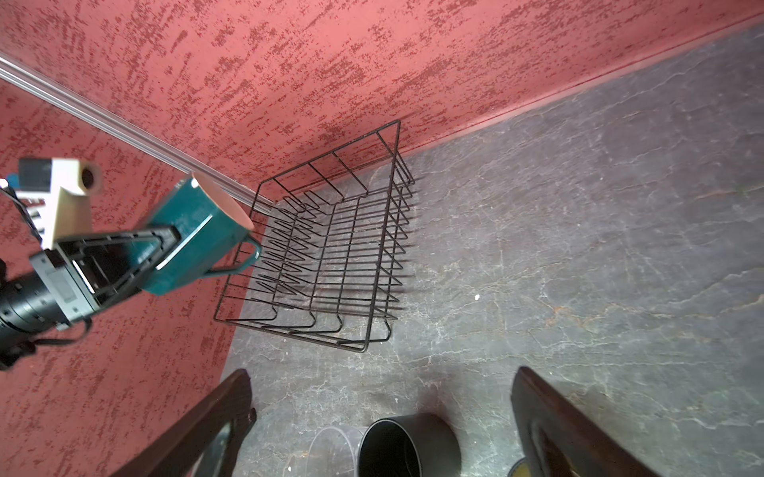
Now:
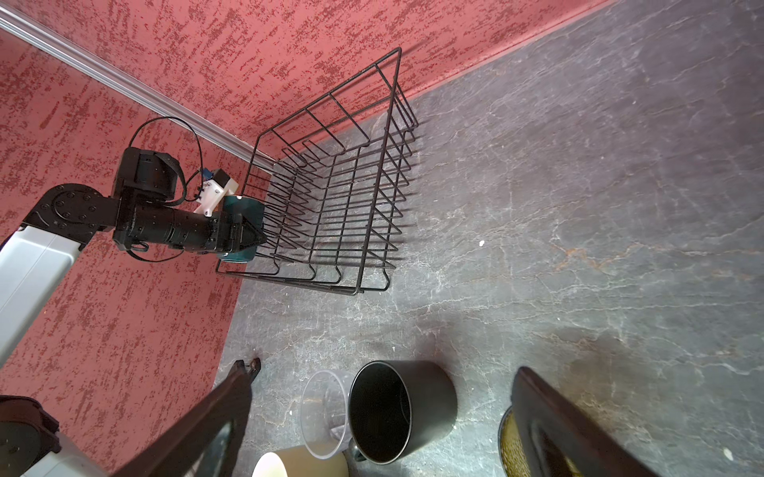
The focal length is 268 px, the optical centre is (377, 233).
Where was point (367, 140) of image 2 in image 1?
[365, 190]
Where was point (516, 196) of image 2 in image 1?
[506, 254]
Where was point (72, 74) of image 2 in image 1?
[82, 127]
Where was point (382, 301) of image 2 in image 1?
[384, 351]
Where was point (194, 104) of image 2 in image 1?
[198, 153]
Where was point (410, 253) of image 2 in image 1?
[409, 303]
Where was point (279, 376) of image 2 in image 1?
[277, 428]
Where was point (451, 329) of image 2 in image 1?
[451, 381]
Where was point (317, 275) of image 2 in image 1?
[317, 321]
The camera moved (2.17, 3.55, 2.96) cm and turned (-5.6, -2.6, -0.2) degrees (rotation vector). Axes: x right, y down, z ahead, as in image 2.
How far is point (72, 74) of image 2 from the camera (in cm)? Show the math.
In image 1: (82, 127)
Lens distortion: small, but non-square pixels can throw off triangulation
Estimated depth ≈ 57.4 cm
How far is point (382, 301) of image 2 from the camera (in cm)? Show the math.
In image 1: (384, 351)
Lens distortion: small, but non-square pixels can throw off triangulation
Estimated depth ≈ 41.9 cm
